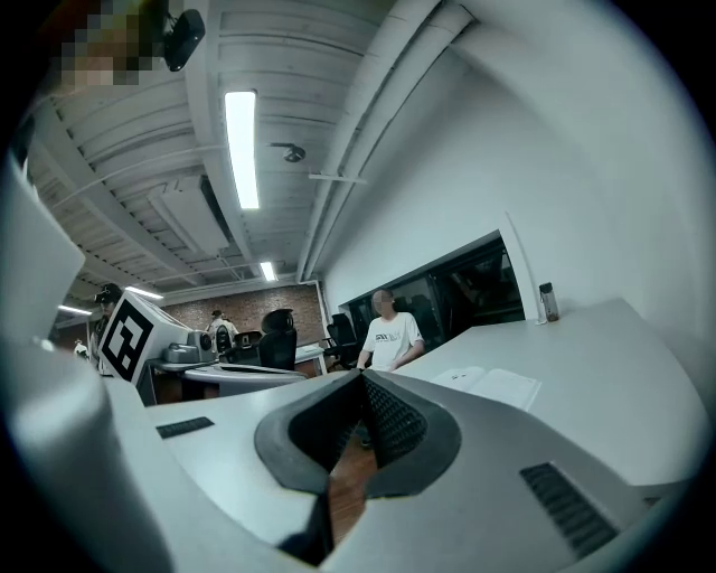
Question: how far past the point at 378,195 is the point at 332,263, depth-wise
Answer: 1.86 m

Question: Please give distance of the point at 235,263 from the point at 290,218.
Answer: 1.93 m

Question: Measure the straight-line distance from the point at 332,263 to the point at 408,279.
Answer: 2.16 m

